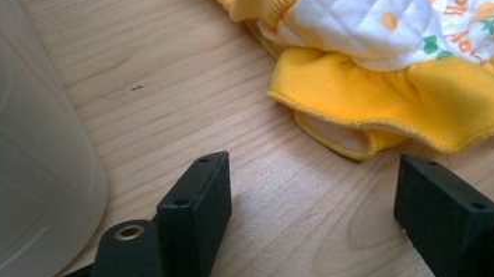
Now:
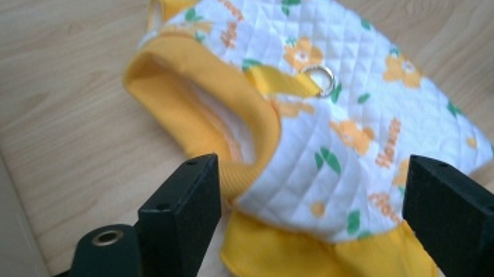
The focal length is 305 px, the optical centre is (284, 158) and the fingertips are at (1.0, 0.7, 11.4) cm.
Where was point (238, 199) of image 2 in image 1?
[294, 5]
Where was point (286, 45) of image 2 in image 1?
out of view
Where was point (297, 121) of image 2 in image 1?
out of view
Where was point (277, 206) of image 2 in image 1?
[343, 10]
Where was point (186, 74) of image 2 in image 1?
out of view
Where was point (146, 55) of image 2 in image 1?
out of view
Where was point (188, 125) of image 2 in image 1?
out of view
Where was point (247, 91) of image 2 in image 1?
out of view
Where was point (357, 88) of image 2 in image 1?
out of view
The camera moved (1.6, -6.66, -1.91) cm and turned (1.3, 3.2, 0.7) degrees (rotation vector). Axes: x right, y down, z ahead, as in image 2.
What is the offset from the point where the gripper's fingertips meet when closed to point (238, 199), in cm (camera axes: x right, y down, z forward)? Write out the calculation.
Same point in image 1: (294, 5)
Lens distortion: small
With the camera's turn undone = (294, 5) rotated by (-1.3, -3.2, -0.7) degrees = (275, 14)
Parallax in y = 14 - 199 = -185 px
Pixels from centre = 14 - 158 = -144 px
Depth = (focal length * move down - pixels from centre * move ahead) / parallax = (305 * (-6.66) - (-144) * (-1.91)) / (-185) = (-2031.3 - 275.04) / (-185) = -2306.34 / (-185) = 12.5 cm
Right of the camera = (x - centre x) * depth / focal length = (238 - 284) * 12.5 / 305 = -1.9 cm
Down from the camera = (y - centre y) * depth / focal length = (199 - 158) * 12.5 / 305 = 1.7 cm
From the fingertips = (right, down, depth) - fingertips = (-1.9, 1.7, 12.5) - (1.0, 0.7, 11.4) = (-2.9, 1.0, 1.1) cm
Is that point where the fingertips would close? maybe
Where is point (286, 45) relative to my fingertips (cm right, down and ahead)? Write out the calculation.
Same point in image 1: out of view, so can't triangulate
Depth by eye ~ 20.4 cm
Right of the camera = (x - centre x) * depth / focal length = (286 - 284) * 20.4 / 305 = 0.1 cm
Down from the camera = (y - centre y) * depth / focal length = (45 - 158) * 20.4 / 305 = -7.6 cm
From the fingertips = (right, down, depth) - fingertips = (0.1, -7.6, 20.4) - (1.0, 0.7, 11.4) = (-0.9, -8.3, 9.0) cm
Is that point where the fingertips would close? no
